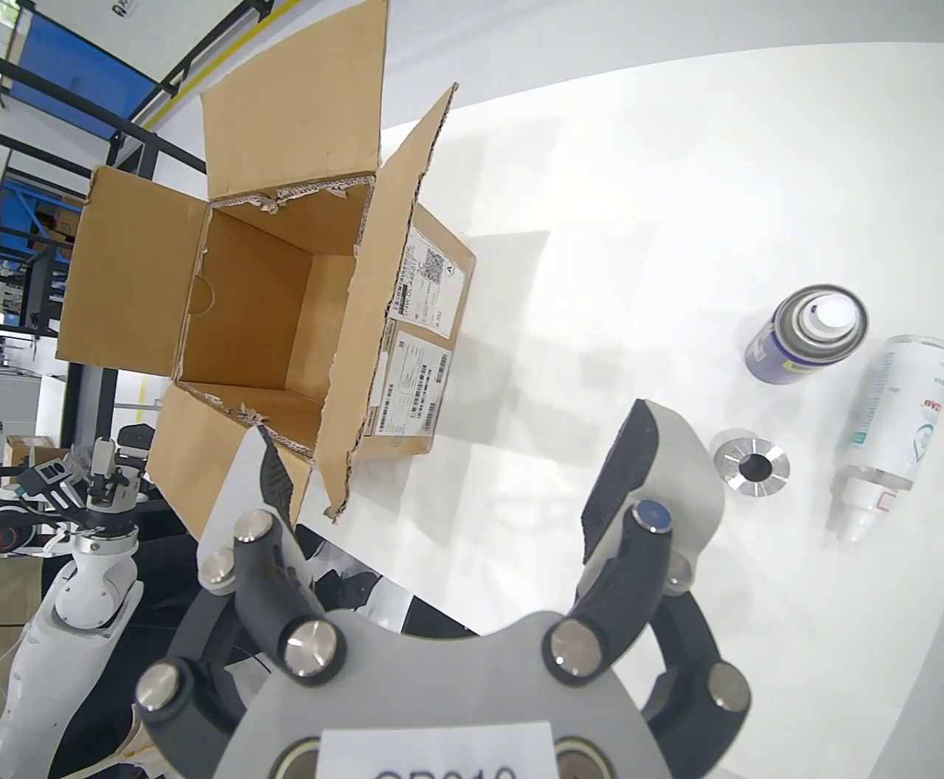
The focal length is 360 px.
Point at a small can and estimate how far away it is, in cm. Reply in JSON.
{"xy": [821, 323], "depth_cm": 16.6}
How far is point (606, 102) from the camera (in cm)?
34.6
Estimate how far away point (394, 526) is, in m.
0.43
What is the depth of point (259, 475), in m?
0.09
